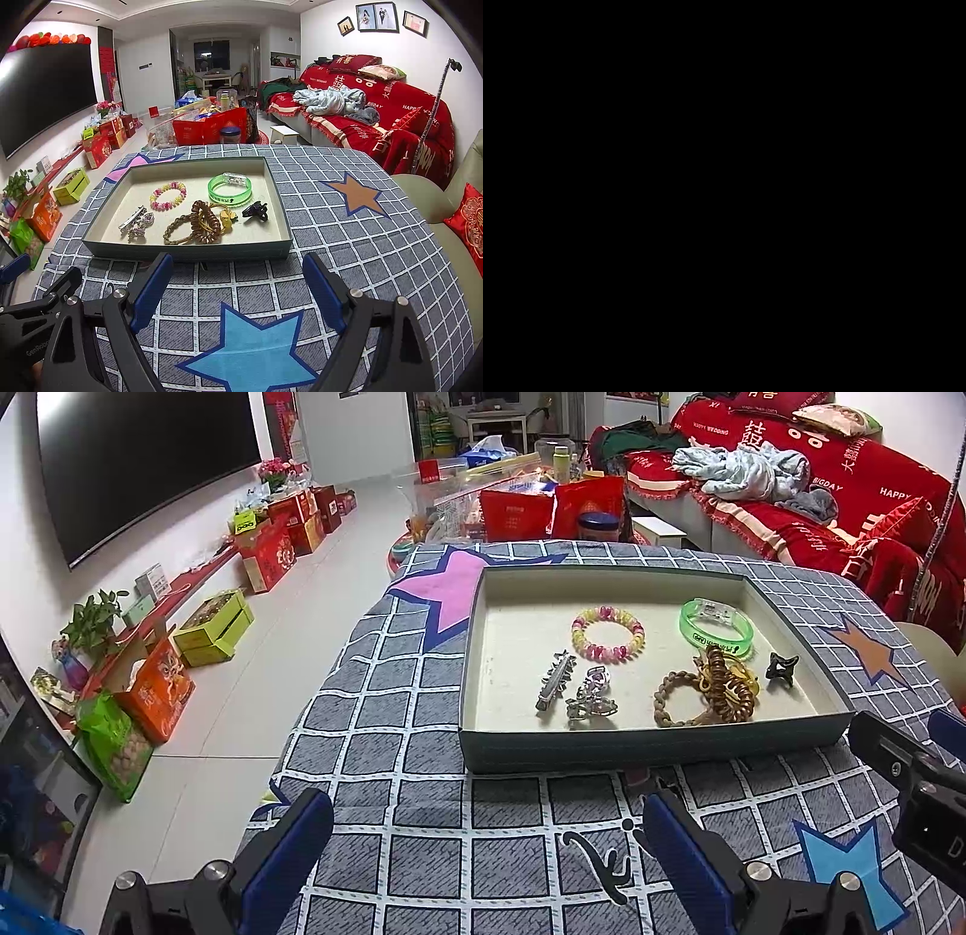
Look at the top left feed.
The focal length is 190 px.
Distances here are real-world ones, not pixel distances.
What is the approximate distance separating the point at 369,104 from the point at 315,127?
26.22 inches

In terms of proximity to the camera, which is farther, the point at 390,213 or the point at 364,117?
the point at 364,117

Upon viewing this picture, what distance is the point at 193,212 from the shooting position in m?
0.245

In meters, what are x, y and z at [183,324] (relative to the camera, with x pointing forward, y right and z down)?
(0.158, -0.055, 0.123)

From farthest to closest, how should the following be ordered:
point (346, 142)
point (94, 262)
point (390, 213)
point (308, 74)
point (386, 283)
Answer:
point (308, 74)
point (346, 142)
point (390, 213)
point (94, 262)
point (386, 283)

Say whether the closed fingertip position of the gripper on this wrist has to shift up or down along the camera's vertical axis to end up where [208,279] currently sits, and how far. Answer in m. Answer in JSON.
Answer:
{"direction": "down", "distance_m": 0.048}

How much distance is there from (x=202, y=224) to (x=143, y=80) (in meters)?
5.009

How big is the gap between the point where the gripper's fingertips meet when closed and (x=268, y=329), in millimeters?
96

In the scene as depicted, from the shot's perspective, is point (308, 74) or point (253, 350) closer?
point (253, 350)

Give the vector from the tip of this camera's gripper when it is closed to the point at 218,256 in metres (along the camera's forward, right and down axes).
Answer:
(0.083, -0.022, 0.023)

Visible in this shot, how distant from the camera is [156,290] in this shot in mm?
81

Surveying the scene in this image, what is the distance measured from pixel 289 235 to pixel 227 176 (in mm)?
171

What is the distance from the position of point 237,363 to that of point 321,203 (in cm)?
27.3

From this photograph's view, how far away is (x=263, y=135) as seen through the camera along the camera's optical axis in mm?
1095

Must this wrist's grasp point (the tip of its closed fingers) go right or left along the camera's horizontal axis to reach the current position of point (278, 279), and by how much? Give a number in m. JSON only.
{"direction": "right", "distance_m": 0.048}

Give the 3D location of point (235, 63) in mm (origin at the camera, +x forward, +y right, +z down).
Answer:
(4456, -35, -4350)

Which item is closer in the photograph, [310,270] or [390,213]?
[310,270]

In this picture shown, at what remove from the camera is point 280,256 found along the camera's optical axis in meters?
0.219

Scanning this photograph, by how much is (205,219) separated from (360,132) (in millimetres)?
1193

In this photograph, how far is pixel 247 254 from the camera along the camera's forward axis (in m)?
0.211

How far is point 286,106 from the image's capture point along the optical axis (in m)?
1.788

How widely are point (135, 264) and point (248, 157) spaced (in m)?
0.276

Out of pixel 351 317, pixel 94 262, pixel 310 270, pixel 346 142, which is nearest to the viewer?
pixel 351 317

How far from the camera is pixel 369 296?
0.164m

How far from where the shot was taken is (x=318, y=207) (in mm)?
292

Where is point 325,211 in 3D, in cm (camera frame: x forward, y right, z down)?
(28.1, 14.8, 1.0)

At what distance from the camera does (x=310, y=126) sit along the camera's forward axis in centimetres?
142.3
